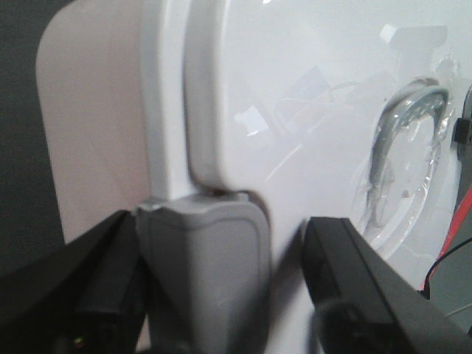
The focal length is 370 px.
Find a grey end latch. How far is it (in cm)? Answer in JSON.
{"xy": [203, 246], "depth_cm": 8.2}
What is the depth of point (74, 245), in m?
0.087
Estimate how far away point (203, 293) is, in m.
0.087
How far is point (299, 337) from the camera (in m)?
0.136
